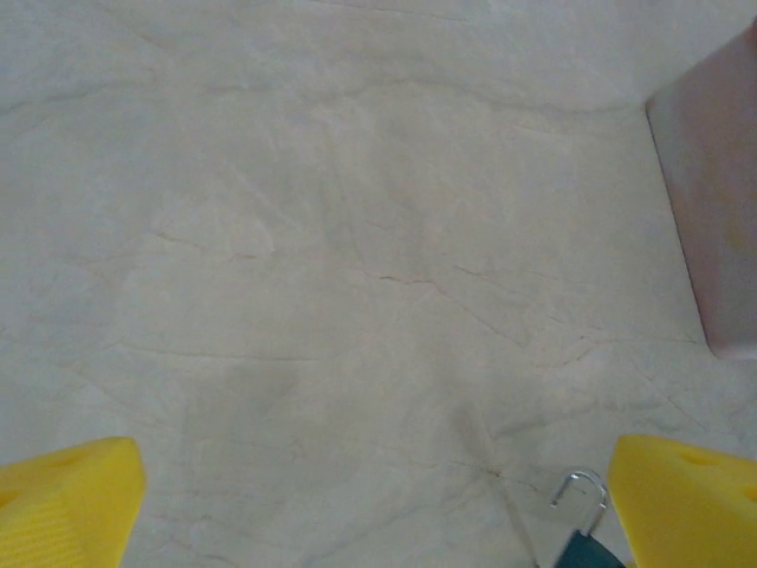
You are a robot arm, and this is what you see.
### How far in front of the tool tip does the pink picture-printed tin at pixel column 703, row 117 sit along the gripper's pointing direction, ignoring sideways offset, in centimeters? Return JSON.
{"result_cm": 20.9}

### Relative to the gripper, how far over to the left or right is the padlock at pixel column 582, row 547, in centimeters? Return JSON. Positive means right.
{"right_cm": 8.7}

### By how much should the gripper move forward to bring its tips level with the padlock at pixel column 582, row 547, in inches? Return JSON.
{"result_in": 2.2}

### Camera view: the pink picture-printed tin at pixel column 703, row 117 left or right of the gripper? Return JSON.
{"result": "right"}

